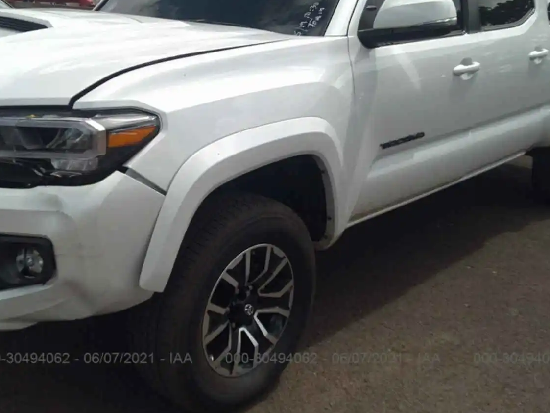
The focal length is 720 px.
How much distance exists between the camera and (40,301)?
2.24m

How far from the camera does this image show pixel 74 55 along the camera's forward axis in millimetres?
2406

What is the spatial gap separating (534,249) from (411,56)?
2.02 metres

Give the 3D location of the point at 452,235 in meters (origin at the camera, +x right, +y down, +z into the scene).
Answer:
(1.22, 0.19, 5.07)

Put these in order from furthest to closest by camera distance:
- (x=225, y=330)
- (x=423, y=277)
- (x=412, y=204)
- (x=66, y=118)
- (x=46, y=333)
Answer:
(x=412, y=204)
(x=423, y=277)
(x=46, y=333)
(x=225, y=330)
(x=66, y=118)

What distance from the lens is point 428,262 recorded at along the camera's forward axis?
456 centimetres

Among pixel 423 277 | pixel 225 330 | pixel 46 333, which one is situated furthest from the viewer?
pixel 423 277

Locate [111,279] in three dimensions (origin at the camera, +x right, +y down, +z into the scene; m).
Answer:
(-0.52, 0.23, 2.26)

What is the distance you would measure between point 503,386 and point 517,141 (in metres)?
1.90

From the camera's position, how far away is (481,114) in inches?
162

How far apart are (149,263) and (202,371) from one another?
54 cm

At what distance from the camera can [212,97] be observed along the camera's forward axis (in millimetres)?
2464

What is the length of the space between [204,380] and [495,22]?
281cm

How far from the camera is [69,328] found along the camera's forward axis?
3.39 metres

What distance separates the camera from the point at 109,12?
155 inches

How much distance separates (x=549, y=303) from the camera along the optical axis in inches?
160

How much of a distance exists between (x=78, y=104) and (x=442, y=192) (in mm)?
4379

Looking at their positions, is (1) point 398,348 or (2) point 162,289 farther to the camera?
(1) point 398,348

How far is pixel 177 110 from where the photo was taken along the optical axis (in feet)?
7.66

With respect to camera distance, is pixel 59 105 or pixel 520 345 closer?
pixel 59 105

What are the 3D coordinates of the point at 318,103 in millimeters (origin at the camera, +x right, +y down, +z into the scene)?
(172, -411, 2876)

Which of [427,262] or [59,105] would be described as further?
[427,262]

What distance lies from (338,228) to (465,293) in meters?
1.30
